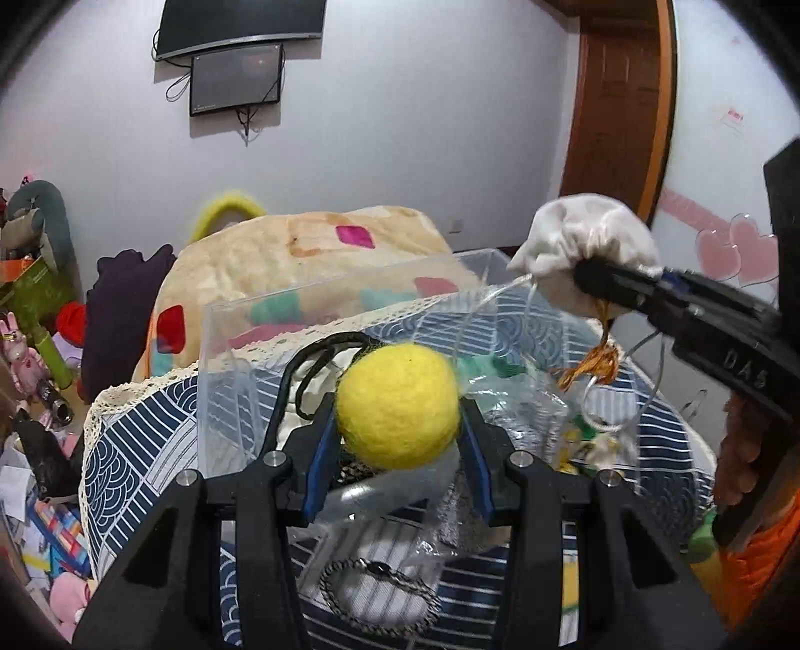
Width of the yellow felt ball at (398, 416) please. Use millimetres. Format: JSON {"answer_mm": 42}
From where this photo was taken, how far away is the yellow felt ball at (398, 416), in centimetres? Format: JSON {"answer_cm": 9.0}
